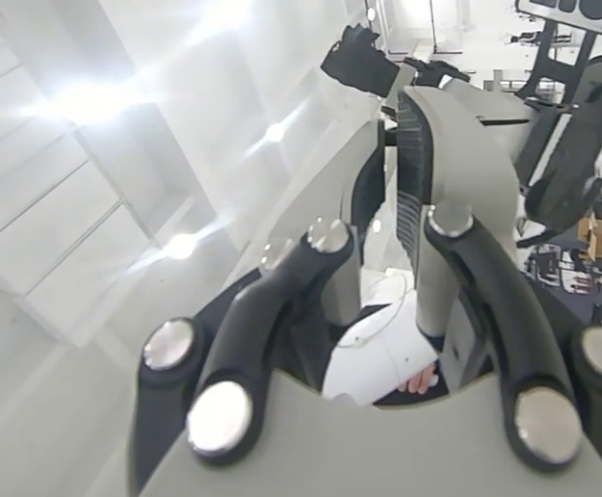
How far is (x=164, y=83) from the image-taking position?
6.014 m

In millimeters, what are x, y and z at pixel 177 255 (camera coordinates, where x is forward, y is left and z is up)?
(7503, 1842, 12)

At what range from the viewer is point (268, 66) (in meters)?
6.724

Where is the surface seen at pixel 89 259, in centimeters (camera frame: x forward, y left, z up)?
(703.9, 287.7, 0.0)

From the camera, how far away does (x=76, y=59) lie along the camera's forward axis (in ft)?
19.126

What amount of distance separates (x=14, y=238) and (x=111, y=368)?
7.685 ft

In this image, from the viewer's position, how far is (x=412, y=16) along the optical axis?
726.0 centimetres

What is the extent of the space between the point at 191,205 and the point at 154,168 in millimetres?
791

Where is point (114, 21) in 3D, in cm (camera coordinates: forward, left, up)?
(546.5, 241.2, 290.8)

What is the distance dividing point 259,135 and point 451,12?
13.654 ft

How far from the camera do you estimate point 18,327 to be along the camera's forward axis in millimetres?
7105

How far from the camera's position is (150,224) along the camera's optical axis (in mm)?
7114

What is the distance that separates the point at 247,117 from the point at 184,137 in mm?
1088

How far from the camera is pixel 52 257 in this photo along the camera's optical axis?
6839 mm

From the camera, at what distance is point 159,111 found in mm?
6122

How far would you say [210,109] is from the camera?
6547 millimetres
